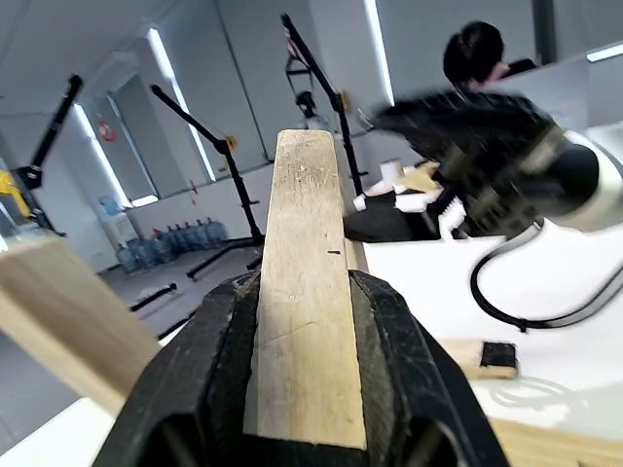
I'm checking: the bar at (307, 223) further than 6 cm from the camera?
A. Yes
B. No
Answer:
A. Yes
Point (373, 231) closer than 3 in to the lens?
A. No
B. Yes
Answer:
A. No
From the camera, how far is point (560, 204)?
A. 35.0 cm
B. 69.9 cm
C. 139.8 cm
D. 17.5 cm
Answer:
D. 17.5 cm
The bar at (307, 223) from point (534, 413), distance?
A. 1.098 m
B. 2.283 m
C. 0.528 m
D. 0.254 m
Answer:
D. 0.254 m
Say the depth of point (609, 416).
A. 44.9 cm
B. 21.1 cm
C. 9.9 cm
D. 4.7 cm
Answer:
B. 21.1 cm
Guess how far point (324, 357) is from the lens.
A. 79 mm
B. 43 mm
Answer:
A. 79 mm
